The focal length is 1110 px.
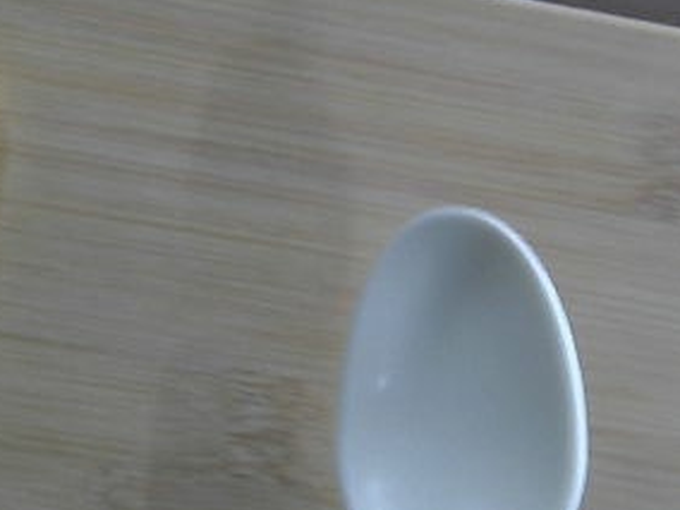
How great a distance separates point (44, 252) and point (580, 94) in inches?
3.96

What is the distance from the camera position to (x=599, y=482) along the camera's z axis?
0.667 feet

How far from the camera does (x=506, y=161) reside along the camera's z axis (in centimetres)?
20.2

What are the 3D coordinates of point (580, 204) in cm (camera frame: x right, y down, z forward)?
(4.4, -0.9, 20.3)

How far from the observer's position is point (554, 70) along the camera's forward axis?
0.663 feet

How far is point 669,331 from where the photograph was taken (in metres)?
0.204

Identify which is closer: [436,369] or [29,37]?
[436,369]

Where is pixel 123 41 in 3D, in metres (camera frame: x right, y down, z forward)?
(-0.038, -0.038, 0.199)

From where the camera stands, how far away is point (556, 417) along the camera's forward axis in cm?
16.1

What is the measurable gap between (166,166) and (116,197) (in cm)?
1.0

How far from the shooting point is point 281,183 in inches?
7.89

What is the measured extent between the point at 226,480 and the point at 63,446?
2.9 centimetres

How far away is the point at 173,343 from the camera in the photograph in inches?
7.86

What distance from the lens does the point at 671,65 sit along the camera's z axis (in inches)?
7.98

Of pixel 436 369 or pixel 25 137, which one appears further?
pixel 25 137

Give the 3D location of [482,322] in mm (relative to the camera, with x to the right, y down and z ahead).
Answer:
(21, 10, 166)

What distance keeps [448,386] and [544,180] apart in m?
0.056

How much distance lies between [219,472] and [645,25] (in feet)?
0.369

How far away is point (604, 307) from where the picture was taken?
0.203m

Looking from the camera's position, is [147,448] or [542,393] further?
[147,448]
